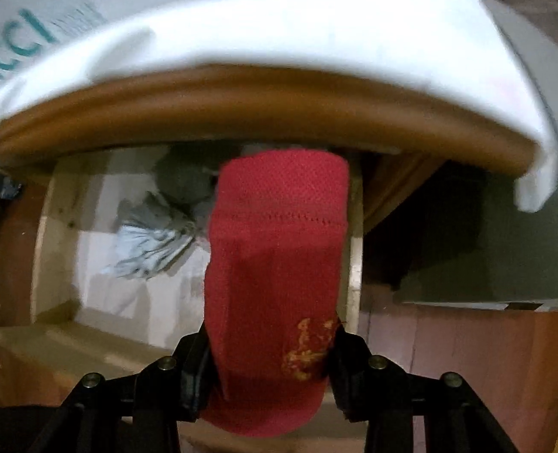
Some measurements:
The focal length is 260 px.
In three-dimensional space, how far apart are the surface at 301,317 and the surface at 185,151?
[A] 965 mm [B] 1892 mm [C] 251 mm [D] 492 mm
C
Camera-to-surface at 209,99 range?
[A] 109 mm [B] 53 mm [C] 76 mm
C
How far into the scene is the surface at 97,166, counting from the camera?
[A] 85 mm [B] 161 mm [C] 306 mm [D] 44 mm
C
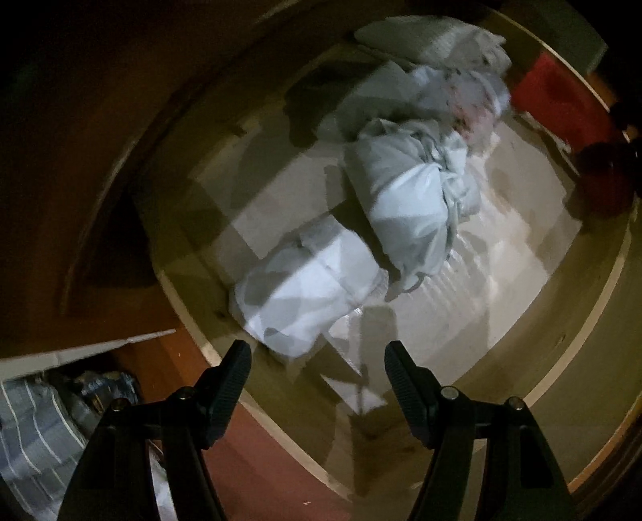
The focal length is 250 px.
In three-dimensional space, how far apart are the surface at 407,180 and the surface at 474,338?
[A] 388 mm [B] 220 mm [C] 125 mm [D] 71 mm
C
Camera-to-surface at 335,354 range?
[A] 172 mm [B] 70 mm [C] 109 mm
A
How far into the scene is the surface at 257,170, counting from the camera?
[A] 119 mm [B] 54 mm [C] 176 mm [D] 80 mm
C
